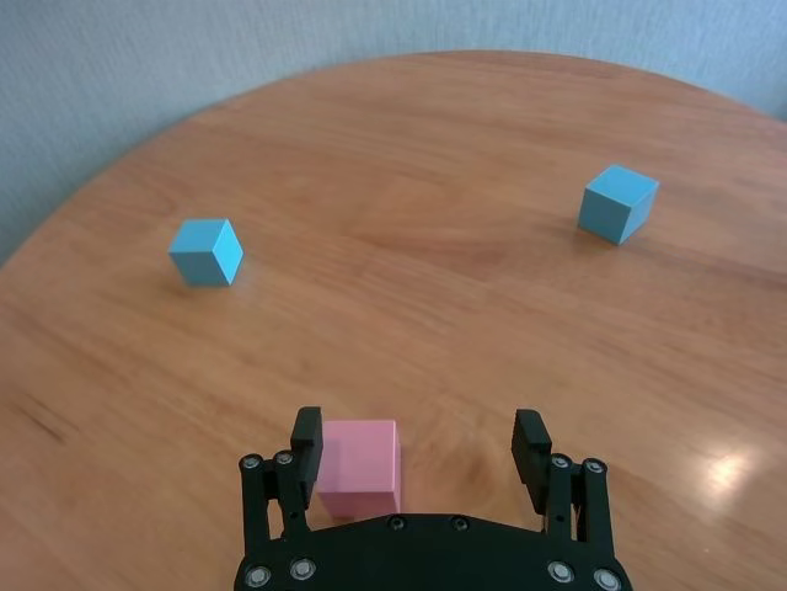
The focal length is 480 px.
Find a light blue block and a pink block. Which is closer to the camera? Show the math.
Light blue block: at (619, 197), depth ≈ 27.6 cm
Pink block: at (359, 483), depth ≈ 18.3 cm
Compare the depths: 18.3 < 27.6
Answer: pink block
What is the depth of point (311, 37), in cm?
49.2
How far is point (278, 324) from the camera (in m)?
0.281
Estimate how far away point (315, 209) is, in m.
0.349
